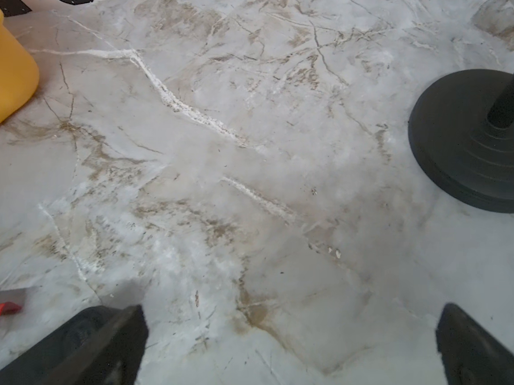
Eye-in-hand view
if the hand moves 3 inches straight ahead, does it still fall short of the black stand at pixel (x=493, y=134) yes
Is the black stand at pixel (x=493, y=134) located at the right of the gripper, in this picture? yes
